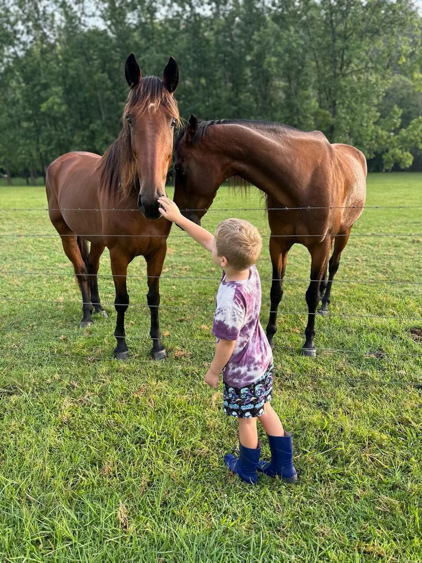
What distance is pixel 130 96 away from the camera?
263cm

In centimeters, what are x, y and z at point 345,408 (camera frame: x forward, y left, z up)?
(267, -103, -98)

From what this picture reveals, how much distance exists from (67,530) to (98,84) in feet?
123

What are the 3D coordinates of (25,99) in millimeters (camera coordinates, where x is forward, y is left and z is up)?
(33594, 17924, 17584)

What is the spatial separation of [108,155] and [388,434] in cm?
325

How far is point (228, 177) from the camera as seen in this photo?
10.6ft

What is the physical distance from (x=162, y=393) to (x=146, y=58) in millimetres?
31337

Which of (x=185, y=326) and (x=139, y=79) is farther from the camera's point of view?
(x=185, y=326)

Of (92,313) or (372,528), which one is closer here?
(372,528)

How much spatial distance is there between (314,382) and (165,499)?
1616 millimetres

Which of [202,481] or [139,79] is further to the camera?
[139,79]

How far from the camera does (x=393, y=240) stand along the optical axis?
28.1ft

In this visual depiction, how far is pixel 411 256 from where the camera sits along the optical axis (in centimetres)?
698

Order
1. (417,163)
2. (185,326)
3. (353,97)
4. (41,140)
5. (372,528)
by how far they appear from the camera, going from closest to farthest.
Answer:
(372,528), (185,326), (353,97), (41,140), (417,163)

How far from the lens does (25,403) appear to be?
109 inches

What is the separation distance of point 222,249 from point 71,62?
3862 cm

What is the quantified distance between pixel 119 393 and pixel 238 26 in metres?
35.5

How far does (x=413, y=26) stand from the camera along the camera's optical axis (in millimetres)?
25469

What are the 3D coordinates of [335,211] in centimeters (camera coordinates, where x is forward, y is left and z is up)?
(344, -123, 69)

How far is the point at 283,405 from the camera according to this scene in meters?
2.67

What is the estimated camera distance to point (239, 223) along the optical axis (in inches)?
69.4

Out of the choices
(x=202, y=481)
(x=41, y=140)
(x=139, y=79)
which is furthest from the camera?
(x=41, y=140)

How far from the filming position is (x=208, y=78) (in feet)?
99.2
